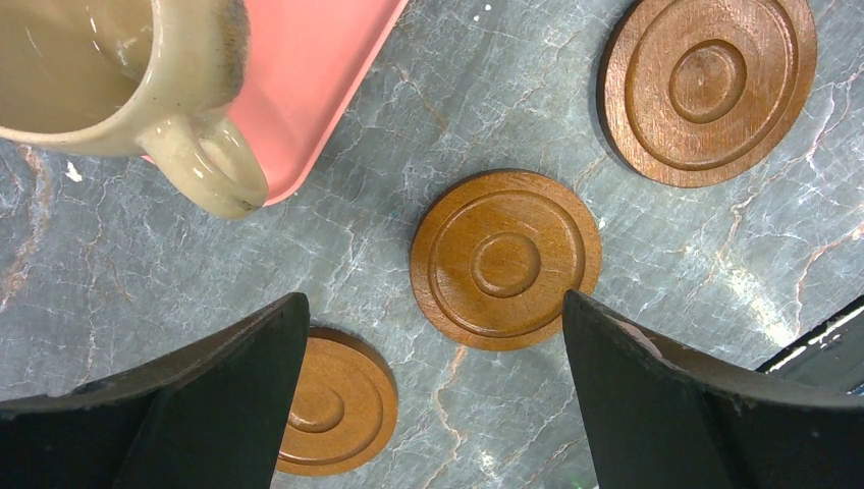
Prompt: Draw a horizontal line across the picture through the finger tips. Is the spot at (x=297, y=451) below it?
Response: yes

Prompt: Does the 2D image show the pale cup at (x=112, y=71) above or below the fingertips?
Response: above

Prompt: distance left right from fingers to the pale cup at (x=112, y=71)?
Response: left by 6.0 inches

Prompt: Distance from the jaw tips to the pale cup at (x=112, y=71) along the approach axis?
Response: about 4.5 inches

